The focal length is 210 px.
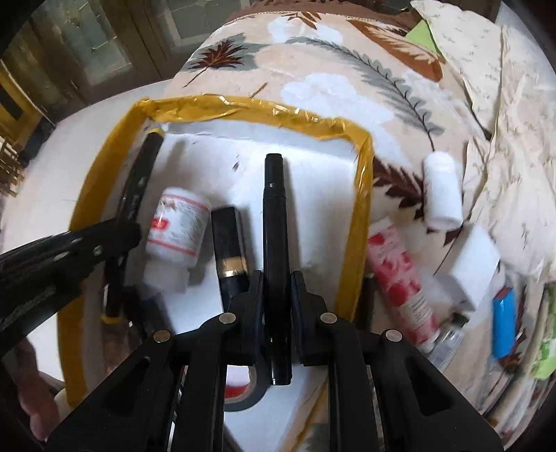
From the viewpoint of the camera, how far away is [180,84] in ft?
0.68

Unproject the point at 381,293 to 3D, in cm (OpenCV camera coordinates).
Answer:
(7.2, 4.5, 13.0)

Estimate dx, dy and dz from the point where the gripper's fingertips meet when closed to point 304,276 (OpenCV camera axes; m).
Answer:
(0.017, -0.006, 0.002)

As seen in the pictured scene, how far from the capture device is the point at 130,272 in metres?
0.14

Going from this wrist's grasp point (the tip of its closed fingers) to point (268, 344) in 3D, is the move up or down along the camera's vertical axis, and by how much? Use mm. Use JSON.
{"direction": "down", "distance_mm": 28}

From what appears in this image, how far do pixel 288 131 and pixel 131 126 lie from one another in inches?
5.09

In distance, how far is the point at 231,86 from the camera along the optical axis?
185mm

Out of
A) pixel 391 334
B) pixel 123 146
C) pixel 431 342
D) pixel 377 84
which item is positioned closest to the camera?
pixel 391 334

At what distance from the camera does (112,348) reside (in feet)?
0.39

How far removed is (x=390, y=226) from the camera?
141 millimetres

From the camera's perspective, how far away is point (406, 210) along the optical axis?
144 mm

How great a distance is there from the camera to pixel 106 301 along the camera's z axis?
0.10 m

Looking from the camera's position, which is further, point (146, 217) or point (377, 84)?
point (377, 84)

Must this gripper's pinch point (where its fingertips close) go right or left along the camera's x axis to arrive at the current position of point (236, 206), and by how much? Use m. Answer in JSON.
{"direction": "left", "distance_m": 0.028}

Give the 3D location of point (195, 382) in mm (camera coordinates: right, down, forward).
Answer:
(-23, 45, 47)

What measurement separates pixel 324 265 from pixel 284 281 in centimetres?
3.1

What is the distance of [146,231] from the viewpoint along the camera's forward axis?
145 millimetres

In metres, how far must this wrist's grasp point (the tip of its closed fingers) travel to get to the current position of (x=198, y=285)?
0.05

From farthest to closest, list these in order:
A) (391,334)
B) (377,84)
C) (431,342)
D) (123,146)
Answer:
(377,84)
(123,146)
(431,342)
(391,334)

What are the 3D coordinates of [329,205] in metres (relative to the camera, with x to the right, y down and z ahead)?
(0.037, -0.015, 0.142)

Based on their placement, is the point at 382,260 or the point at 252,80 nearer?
the point at 382,260

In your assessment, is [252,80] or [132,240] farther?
[252,80]

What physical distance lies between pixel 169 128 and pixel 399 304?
0.729 ft

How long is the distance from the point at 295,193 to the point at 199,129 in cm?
9.5

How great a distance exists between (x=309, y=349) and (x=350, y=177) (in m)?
0.12

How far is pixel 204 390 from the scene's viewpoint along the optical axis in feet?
0.15

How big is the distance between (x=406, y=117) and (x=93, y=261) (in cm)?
27.6
